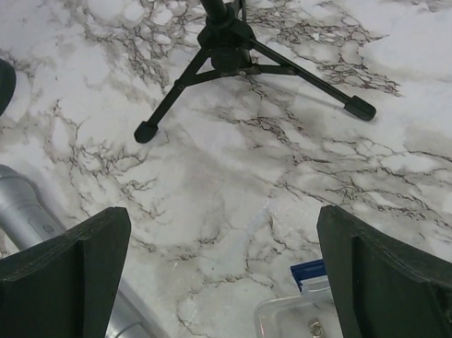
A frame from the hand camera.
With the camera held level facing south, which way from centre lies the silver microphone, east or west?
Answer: East
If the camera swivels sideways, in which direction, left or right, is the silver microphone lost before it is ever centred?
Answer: Right
